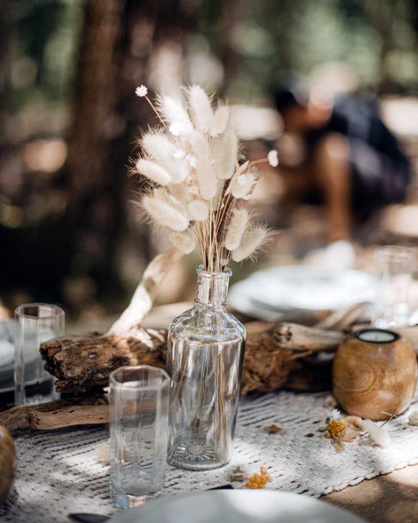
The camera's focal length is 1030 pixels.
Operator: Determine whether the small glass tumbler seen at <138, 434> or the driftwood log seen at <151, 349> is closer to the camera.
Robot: small glass tumbler
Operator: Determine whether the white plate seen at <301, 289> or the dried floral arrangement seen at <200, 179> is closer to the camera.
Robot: dried floral arrangement
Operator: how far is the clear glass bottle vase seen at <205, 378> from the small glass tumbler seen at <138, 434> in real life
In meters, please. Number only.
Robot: 0.117
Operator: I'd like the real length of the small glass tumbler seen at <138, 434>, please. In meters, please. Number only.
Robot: 0.146
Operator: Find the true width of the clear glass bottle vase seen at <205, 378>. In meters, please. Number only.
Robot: 0.079
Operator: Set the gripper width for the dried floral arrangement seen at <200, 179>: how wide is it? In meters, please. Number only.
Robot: 0.156
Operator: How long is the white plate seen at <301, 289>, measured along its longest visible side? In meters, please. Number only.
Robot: 0.240
